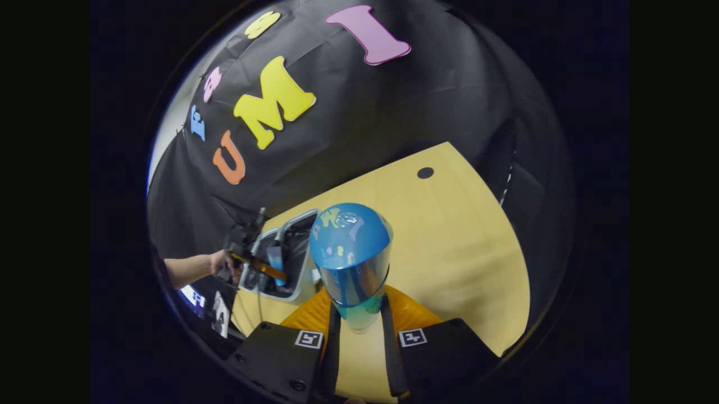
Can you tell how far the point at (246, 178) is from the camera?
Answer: 771 millimeters
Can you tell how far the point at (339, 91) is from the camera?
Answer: 483 millimeters
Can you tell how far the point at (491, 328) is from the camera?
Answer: 209 millimeters
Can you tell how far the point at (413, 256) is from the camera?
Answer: 412 millimeters
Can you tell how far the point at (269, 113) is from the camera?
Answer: 537 millimeters
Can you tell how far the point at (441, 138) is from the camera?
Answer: 614 millimeters
